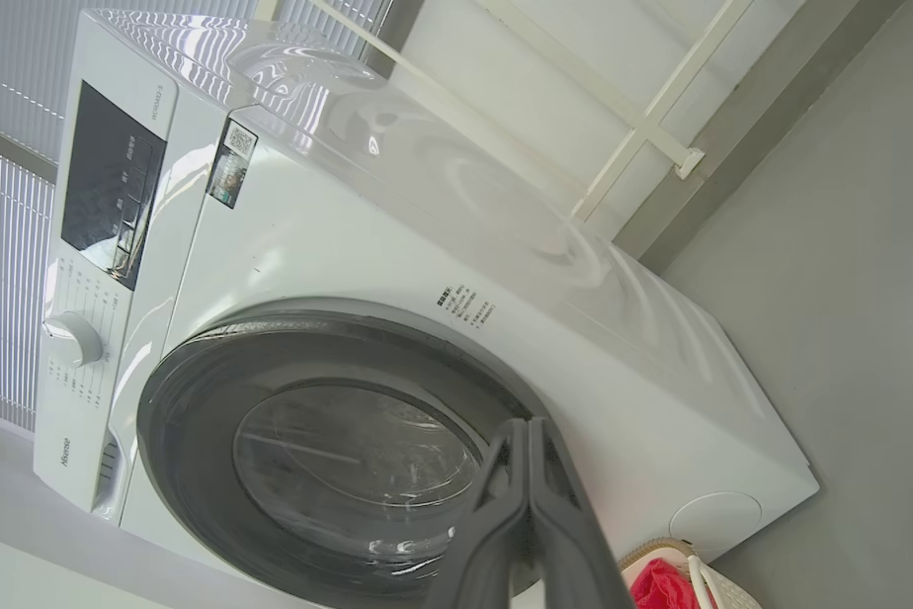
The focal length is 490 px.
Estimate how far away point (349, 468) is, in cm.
60.7
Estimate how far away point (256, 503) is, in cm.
58.6
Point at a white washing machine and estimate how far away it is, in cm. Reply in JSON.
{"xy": [330, 300], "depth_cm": 43.2}
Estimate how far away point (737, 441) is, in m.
0.491
